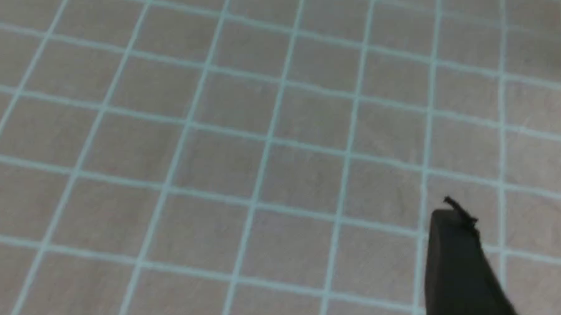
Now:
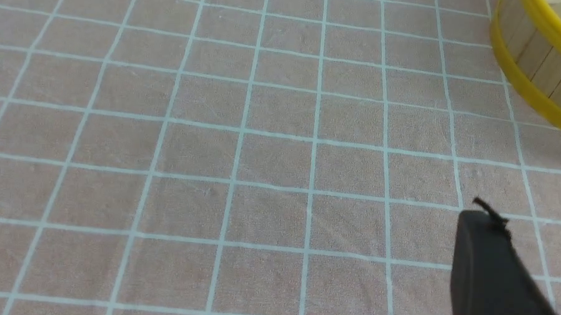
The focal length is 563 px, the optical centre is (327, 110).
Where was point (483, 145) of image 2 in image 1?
[531, 61]
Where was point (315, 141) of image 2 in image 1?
[362, 42]
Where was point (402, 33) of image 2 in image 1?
out of view
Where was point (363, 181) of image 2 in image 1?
[406, 86]
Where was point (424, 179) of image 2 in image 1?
[467, 90]
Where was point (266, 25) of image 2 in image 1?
out of view
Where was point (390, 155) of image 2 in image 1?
[435, 62]
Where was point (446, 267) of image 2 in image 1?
[479, 175]
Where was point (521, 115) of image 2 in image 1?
out of view
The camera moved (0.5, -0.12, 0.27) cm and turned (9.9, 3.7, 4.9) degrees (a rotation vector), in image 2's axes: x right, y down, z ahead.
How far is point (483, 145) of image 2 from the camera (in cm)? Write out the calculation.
In image 1: (531, 61)
Lens distortion: small
Corrected for the turn = (531, 61) rotated by (-9.9, -3.7, -4.9) degrees = (490, 143)
Parallax in x = 490 - 483 = 7 px, too small to triangulate
Depth ≈ 39.6 cm
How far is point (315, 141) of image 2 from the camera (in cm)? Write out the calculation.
In image 1: (362, 42)
Lens distortion: small
Corrected for the turn = (362, 42) rotated by (-9.9, -3.7, -4.9) degrees = (324, 138)
Parallax in x = 324 - 315 = 9 px, too small to triangulate
Depth ≈ 37.4 cm
